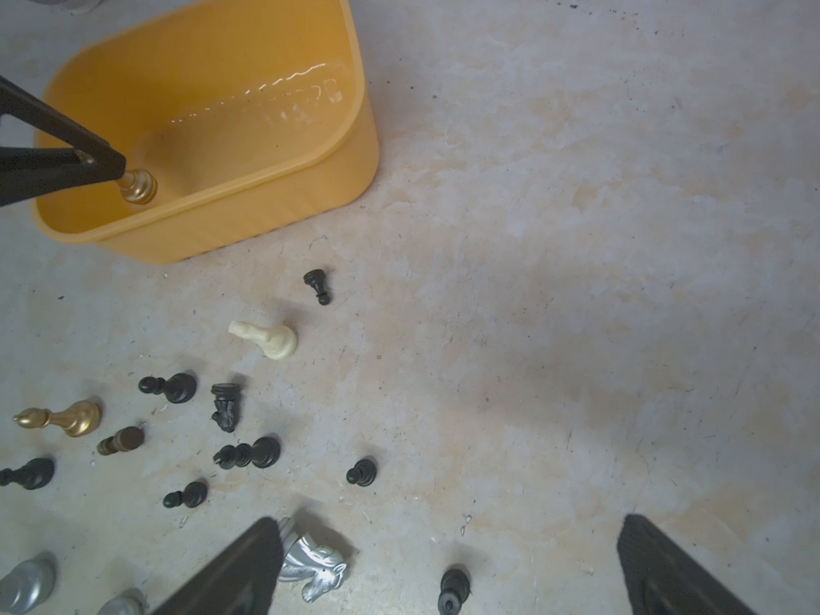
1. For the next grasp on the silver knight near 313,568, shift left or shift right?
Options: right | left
left
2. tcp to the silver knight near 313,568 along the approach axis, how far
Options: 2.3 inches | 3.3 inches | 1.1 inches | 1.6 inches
2.3 inches
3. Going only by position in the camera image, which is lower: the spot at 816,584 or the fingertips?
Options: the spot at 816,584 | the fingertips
the spot at 816,584
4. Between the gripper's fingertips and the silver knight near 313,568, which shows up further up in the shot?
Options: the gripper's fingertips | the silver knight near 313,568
the gripper's fingertips
